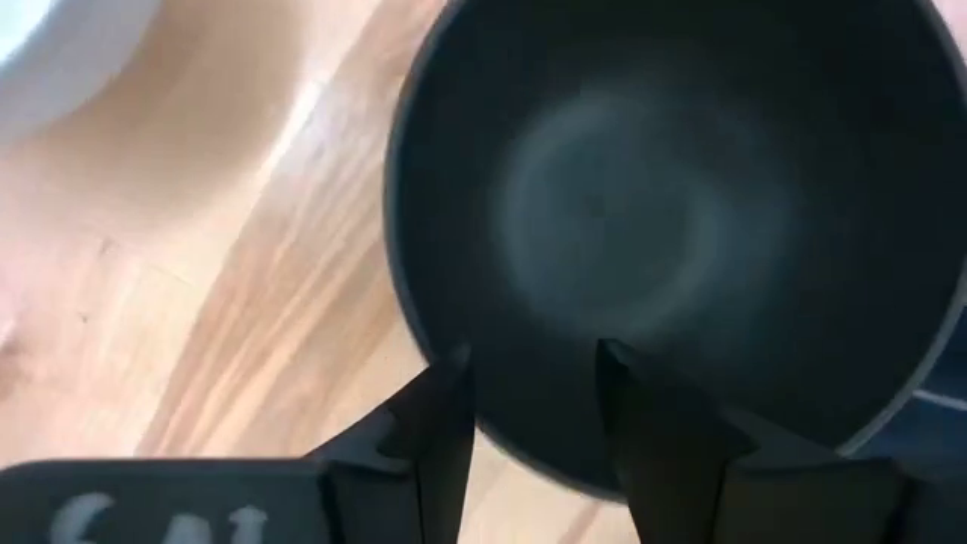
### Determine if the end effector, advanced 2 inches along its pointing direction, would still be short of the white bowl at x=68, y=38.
no

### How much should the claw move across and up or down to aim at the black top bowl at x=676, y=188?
2.4 inches to the right and 0.9 inches up

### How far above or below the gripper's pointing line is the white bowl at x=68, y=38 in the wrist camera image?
2.7 inches up

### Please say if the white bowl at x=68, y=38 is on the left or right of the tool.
left

